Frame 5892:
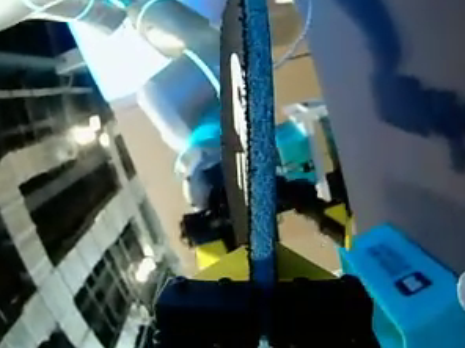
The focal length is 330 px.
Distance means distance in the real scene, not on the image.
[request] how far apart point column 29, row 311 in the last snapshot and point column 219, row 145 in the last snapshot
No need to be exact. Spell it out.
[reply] five hundred thirty-nine centimetres
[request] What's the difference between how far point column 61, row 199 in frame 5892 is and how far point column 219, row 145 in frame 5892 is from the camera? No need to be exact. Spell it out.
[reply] five hundred forty-eight centimetres
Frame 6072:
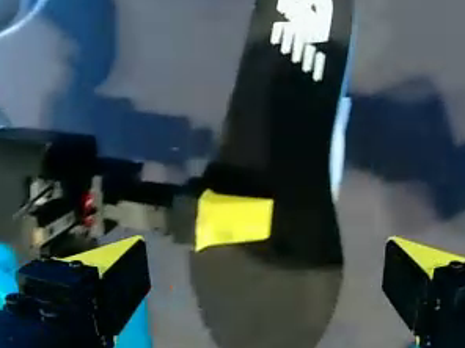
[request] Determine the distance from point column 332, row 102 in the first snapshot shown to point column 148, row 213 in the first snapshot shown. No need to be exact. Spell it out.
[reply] seven hundred fifty-two centimetres
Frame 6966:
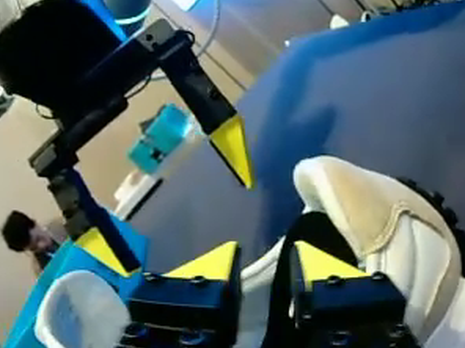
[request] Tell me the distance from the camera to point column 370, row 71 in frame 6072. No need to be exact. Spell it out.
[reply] thirty-four centimetres
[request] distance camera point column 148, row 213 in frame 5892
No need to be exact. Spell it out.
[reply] seven hundred ninety-four centimetres
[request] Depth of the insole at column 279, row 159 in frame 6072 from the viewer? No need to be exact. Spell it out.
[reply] seventeen centimetres
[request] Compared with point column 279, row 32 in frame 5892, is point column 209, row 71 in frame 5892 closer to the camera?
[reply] yep
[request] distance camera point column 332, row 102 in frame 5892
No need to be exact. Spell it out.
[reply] ninety centimetres
